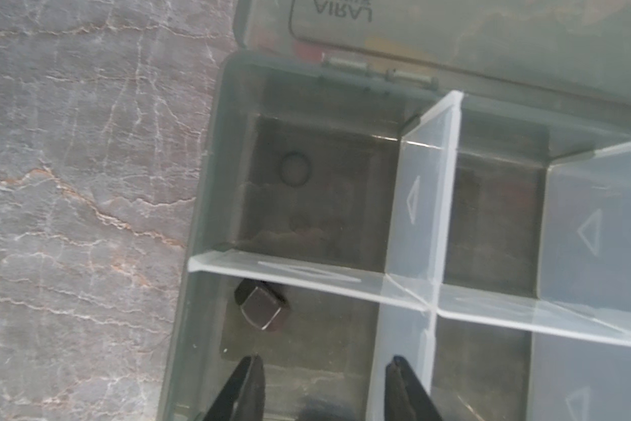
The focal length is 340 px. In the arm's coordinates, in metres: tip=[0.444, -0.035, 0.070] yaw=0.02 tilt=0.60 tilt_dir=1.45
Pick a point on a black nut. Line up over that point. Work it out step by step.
Black nut: pixel (265, 310)
Spot straight below the gripper: (304, 326)
Error right in the picture ≈ -0.017 m
Error up in the picture ≈ 0.008 m
Picture right, in the arm's axes = (cos(yaw), sin(yaw)) = (cos(0.02), sin(0.02)) = (1.000, 0.020)
Picture up, in the arm's axes = (-sin(yaw), cos(yaw)) = (-0.020, 1.000)
Move = error right × picture right + error up × picture up = -0.017 × (1.000, 0.020) + 0.008 × (-0.020, 1.000) = (-0.017, 0.008) m
Goal = tip + move = (0.444, -0.035) + (-0.017, 0.008) = (0.427, -0.027) m
Length of the move = √((-0.017)² + 0.008²) = 0.019 m
Lined up before moving (within 0.02 m)? 0.019 < 0.02, so yes
